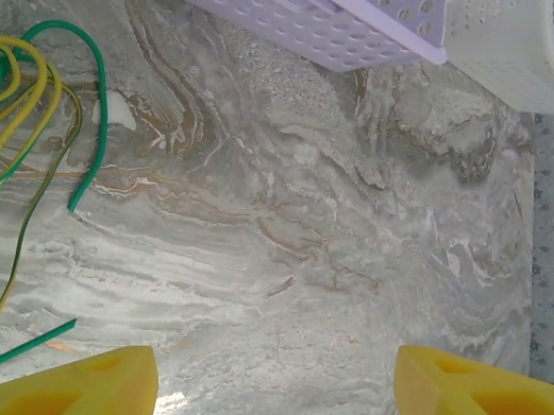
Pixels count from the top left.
The point at <336, 172> lies at roughly 311 mm from the camera.
Of the point at <44, 291> and the point at <449, 97>, the camera is closer to the point at <44, 291>.
Looking through the camera, the point at <498, 200> is about 503 mm away.
The range from the camera to the point at <1, 182> is 171 mm.
